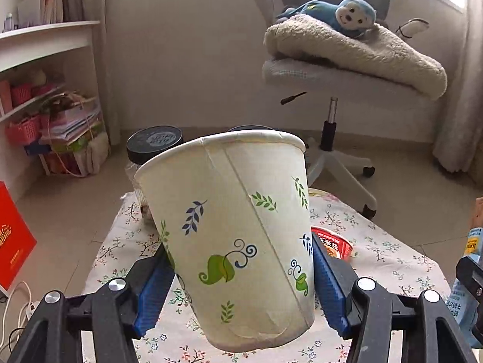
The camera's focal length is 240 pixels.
Operator: Across, is the cup near (235, 239) bigger than 8.1 centimetres? Return a boolean.
Robot: false
